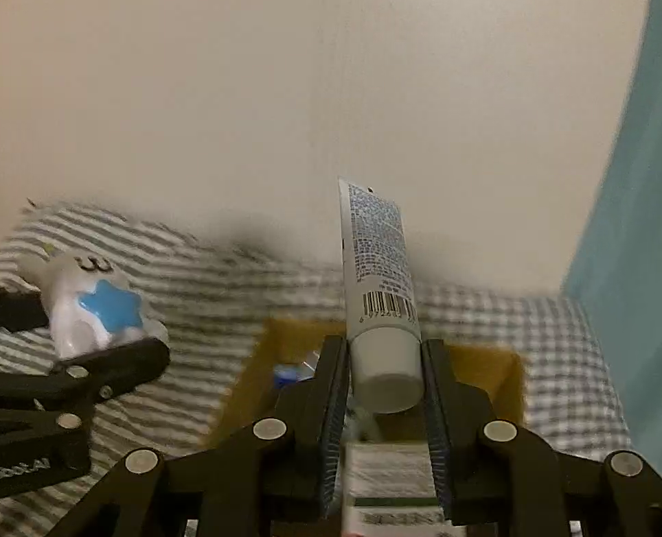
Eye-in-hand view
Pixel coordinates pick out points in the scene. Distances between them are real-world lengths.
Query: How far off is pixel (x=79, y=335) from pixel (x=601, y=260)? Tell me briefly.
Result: My estimate is 53 centimetres.
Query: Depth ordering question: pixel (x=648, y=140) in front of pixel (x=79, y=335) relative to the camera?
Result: nope
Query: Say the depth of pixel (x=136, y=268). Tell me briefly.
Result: Around 52 centimetres.
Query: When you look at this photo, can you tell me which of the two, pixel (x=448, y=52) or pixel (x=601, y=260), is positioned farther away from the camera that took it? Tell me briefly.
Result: Pixel (x=601, y=260) is farther.
